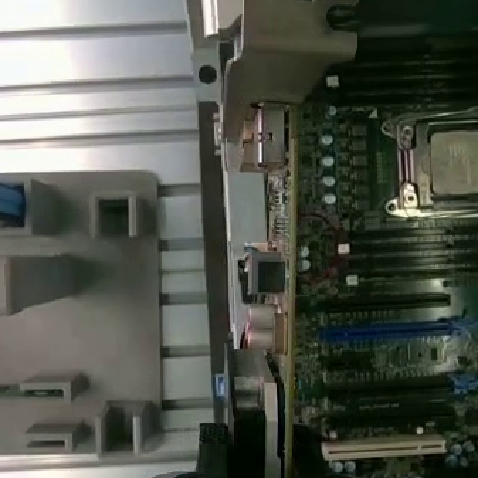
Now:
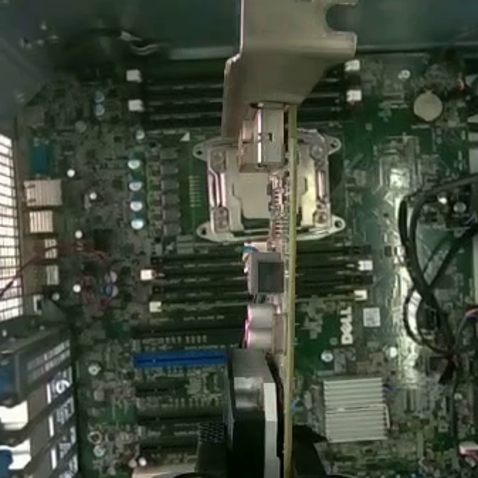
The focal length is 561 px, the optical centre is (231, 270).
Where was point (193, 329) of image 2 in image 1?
[379, 304]
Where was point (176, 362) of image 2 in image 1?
[362, 336]
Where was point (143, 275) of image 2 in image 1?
[341, 249]
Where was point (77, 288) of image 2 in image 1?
hidden
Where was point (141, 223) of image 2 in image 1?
[333, 198]
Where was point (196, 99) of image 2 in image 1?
[385, 77]
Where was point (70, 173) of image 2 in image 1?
hidden
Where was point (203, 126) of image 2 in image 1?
[390, 104]
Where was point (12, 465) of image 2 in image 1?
hidden
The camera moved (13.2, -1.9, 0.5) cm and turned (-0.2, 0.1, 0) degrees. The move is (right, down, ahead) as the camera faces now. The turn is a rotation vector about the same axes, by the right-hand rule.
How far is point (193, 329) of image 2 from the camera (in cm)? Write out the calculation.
Same point in image 1: (379, 304)
Lens distortion: small
Without the rotation = (379, 304) rotated by (0.2, -0.1, 0) degrees = (378, 302)
Parallax in x = 378 - 193 = 185 px
Pixels from centre = 378 - 231 = 147 px
Depth = (focal length * move right - pixels from centre * move ahead) / parallax = (561 * 13.2 - 147 * 0.5) / 185 = (7405.2 - 73.5) / 185 = 7331.7 / 185 = 39.6 cm
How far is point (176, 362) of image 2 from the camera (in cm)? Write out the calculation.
Same point in image 1: (362, 336)
Lens distortion: small
Without the rotation = (362, 336) rotated by (0.2, -0.1, 0) degrees = (361, 334)
Parallax in x = 361 - 176 = 185 px
Pixels from centre = 361 - 231 = 130 px
Depth = (focal length * move right - pixels from centre * move ahead) / parallax = (561 * 13.2 - 130 * 0.5) / 185 = (7405.2 - 65) / 185 = 7340.2 / 185 = 39.7 cm
